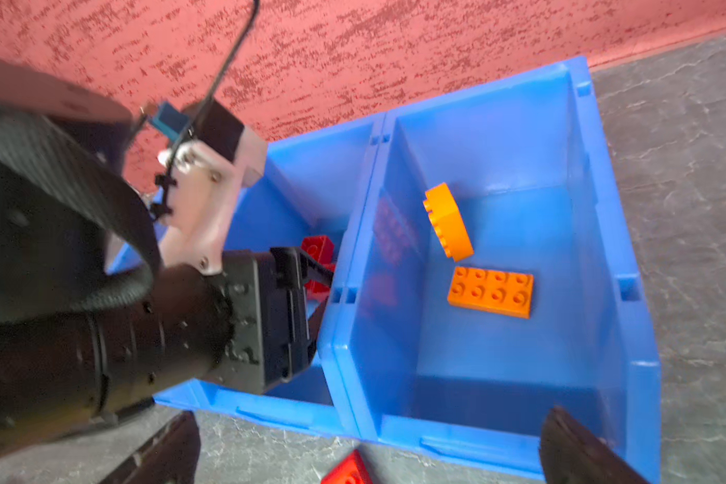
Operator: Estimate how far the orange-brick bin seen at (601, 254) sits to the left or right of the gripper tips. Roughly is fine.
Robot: 13 centimeters to the right
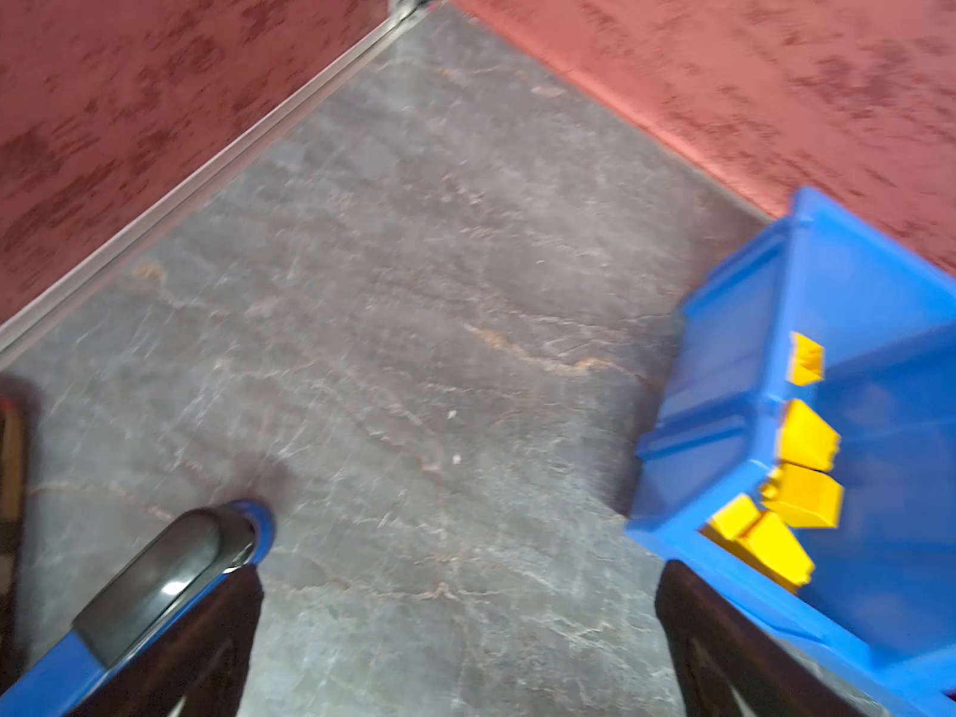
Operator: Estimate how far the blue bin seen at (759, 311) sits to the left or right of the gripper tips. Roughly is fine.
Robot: 19 centimeters to the right
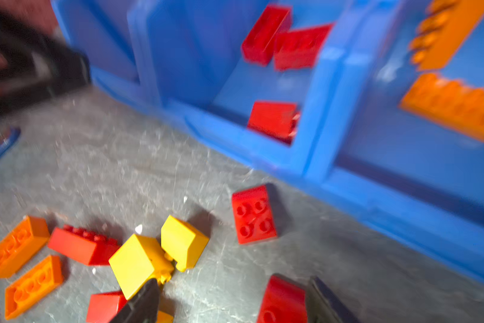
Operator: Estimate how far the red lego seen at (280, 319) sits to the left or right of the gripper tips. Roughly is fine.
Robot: 4 centimeters to the right
